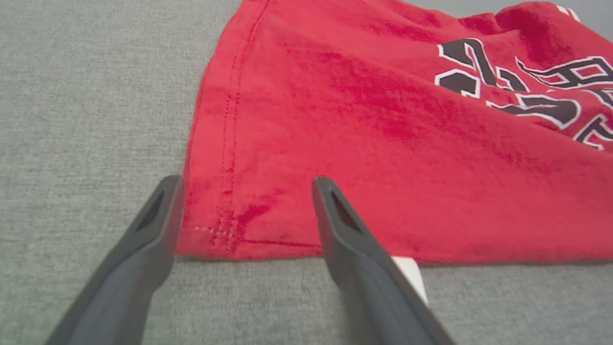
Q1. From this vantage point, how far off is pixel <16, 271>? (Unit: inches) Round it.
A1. 4 inches.

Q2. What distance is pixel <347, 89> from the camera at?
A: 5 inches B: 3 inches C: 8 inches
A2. C

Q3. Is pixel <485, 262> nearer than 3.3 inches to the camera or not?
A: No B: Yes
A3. A

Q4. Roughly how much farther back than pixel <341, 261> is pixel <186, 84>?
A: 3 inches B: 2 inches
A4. A

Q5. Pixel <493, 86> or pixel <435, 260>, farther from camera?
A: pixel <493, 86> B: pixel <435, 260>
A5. A

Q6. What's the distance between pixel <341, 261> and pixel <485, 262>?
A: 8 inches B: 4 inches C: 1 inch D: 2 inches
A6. B

